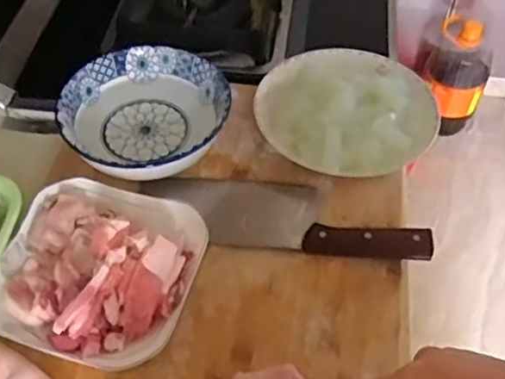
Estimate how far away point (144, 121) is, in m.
0.668
